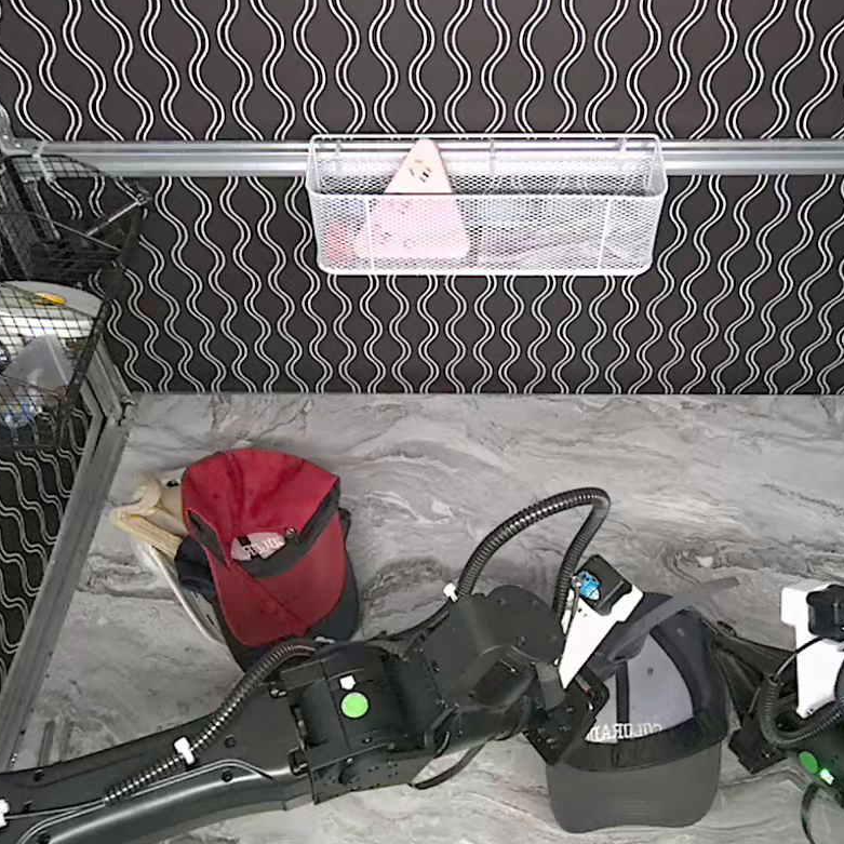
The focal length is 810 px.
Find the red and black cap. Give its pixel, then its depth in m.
(268, 535), 0.953 m
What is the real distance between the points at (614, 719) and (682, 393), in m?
0.64
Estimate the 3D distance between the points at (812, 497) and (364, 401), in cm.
66.0
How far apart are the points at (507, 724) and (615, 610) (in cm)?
10.9
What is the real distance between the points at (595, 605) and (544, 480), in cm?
59.4
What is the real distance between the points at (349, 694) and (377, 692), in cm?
1.8
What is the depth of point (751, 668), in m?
0.61
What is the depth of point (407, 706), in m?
0.51
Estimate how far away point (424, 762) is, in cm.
49.0
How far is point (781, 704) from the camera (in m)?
0.58
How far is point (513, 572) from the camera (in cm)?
103.8
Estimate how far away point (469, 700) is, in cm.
49.1
